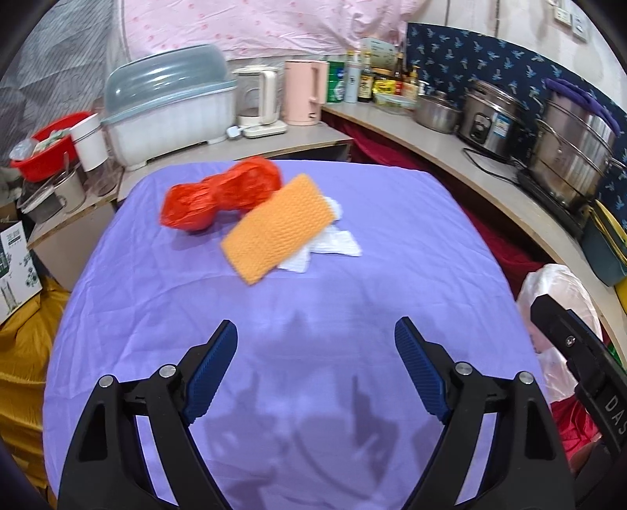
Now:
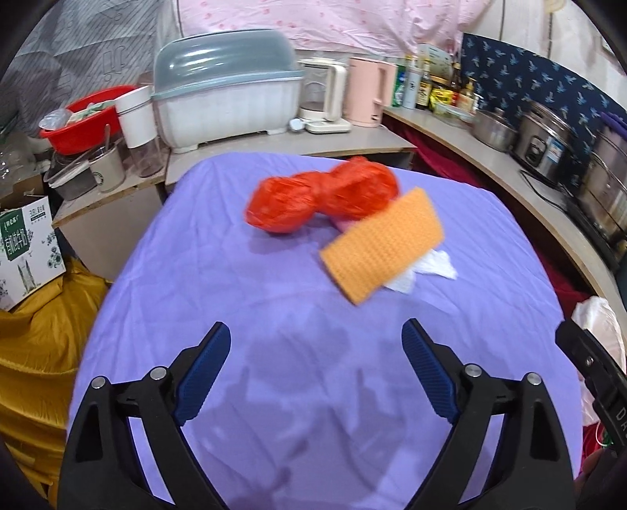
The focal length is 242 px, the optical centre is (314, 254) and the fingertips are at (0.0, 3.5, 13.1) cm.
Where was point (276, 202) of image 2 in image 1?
[181, 205]
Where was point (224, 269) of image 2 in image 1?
[150, 265]
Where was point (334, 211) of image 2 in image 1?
[230, 206]
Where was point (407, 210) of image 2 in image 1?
[291, 196]
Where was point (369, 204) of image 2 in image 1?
[253, 196]
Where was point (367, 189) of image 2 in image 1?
[247, 182]
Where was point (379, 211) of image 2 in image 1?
[264, 200]
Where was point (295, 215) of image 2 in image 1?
[196, 213]
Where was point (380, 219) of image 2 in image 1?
[265, 207]
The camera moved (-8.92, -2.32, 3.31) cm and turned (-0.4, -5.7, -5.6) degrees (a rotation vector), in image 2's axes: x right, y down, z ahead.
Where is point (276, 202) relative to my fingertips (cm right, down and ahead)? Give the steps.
Same point in image 1: (181, 205)
Lens distortion: too large to triangulate
Estimated depth ≈ 23.3 cm
Right of the camera ≈ -3.7 cm
Down from the camera ≈ -5.2 cm
Offset = (right, down, depth) − fingertips = (-3.7, -5.2, 23.3) − (0.0, 3.5, 13.1) = (-3.7, -8.7, 10.2) cm
Between the fingers? no
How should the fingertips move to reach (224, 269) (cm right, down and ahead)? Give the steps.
Same point in image 1: (150, 265)
Lens distortion: too large to triangulate
Estimated depth ≈ 25.1 cm
Right of the camera ≈ -9.9 cm
Down from the camera ≈ 1.7 cm
Offset = (right, down, depth) − fingertips = (-9.9, 1.7, 25.1) − (0.0, 3.5, 13.1) = (-9.9, -1.8, 12.0) cm
Between the fingers? no
